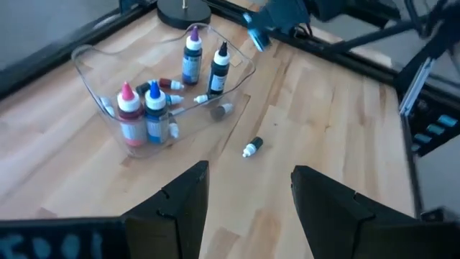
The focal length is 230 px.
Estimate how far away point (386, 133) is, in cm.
53.5
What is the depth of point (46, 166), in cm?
33.3
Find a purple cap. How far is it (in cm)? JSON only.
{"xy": [194, 37], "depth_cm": 42.4}
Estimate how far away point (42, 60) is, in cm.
43.2
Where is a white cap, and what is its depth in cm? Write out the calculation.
Pixel: (155, 104)
Edges: (145, 100), (165, 100)
Span in pixels = 165 - 145 = 20 px
Real span: about 2.7 cm
Distance from the camera = focal length * real span / span in pixels = 230 * 2.7 / 20 = 31.1 cm
